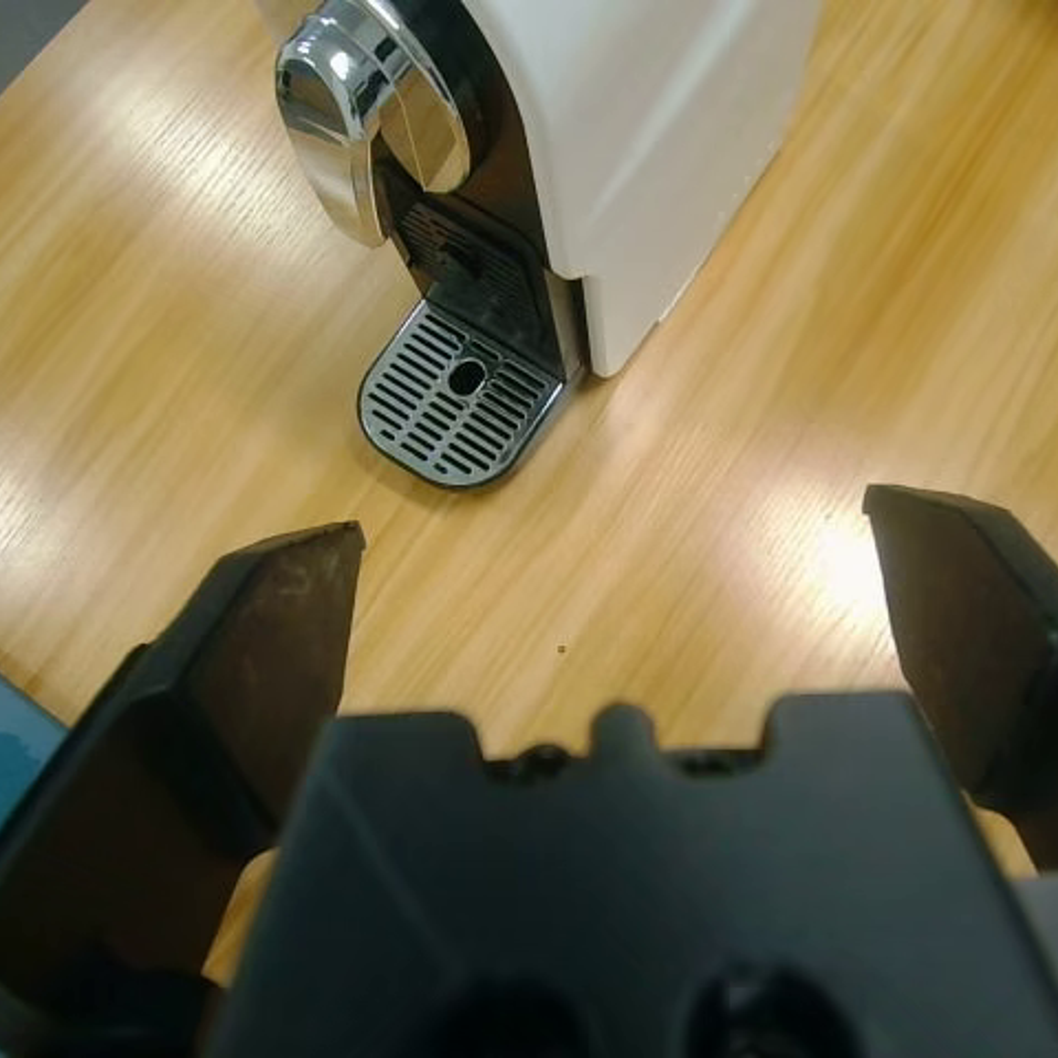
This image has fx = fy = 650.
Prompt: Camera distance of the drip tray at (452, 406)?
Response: 31.1 cm

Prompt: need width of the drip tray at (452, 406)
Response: 8.5 cm

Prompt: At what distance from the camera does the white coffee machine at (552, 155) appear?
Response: 17.3 cm

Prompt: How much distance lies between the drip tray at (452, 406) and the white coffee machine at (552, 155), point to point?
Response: 15.3 cm

